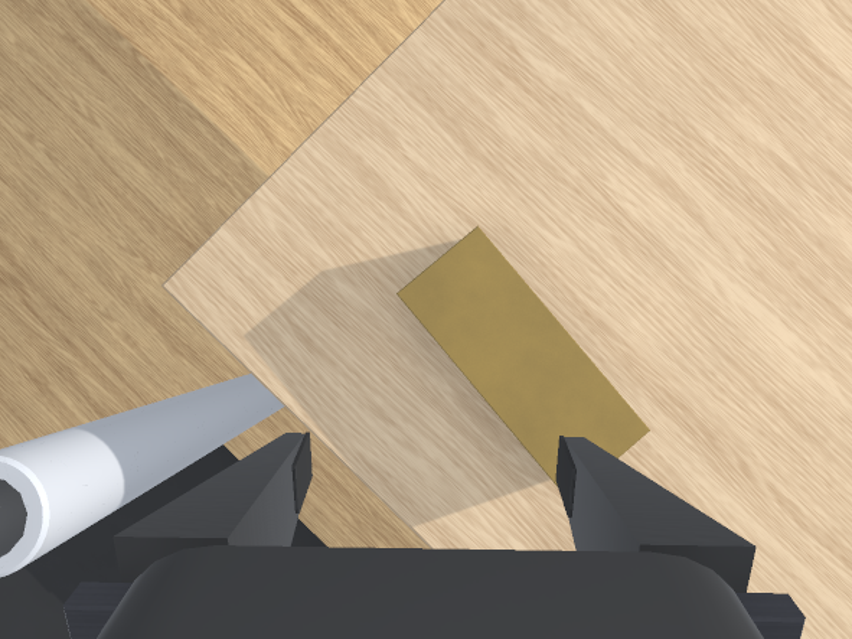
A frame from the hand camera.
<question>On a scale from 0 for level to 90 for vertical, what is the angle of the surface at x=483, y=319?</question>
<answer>~0°</answer>
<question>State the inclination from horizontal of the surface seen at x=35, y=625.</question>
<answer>~90°</answer>
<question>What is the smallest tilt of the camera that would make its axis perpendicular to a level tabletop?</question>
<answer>~0°</answer>
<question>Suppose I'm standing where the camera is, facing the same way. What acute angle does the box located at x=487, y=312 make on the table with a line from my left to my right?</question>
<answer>~50°</answer>
